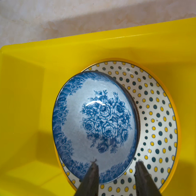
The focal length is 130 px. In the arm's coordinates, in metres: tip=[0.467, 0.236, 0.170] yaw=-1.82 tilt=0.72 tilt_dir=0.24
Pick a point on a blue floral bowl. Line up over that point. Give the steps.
Blue floral bowl: pixel (94, 120)
Spot straight below the gripper: (130, 153)
Offset right in the image ≈ -0.068 m
Offset up in the image ≈ 0.028 m
Image right, in the arm's axes = (cos(yaw), sin(yaw)) = (cos(-1.82), sin(-1.82)) = (-0.247, -0.969)
Image up, in the arm's axes = (-sin(yaw), cos(yaw)) = (0.969, -0.247)
Move = offset right · image right + offset up · image up = -0.068 · (-0.247, -0.969) + 0.028 · (0.969, -0.247) = (0.044, 0.059) m
Goal = tip + move = (0.467, 0.236) + (0.044, 0.059) = (0.511, 0.295) m
Length of the move = √(0.044² + 0.059²) = 0.074 m
Lined up already (within 0.02 m)? 0.074 ≥ 0.02, so no
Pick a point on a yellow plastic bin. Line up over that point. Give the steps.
Yellow plastic bin: pixel (18, 103)
Spot straight below the gripper: (130, 153)
Offset right in the image ≈ -0.257 m
Offset up in the image ≈ 0.058 m
Image right, in the arm's axes = (cos(yaw), sin(yaw)) = (cos(-1.82), sin(-1.82)) = (-0.247, -0.969)
Image up, in the arm's axes = (-sin(yaw), cos(yaw)) = (0.969, -0.247)
Move = offset right · image right + offset up · image up = -0.257 · (-0.247, -0.969) + 0.058 · (0.969, -0.247) = (0.120, 0.235) m
Goal = tip + move = (0.467, 0.236) + (0.120, 0.235) = (0.587, 0.471) m
Length of the move = √(0.120² + 0.235²) = 0.264 m
Lined up already (within 0.02 m)? 0.264 ≥ 0.02, so no
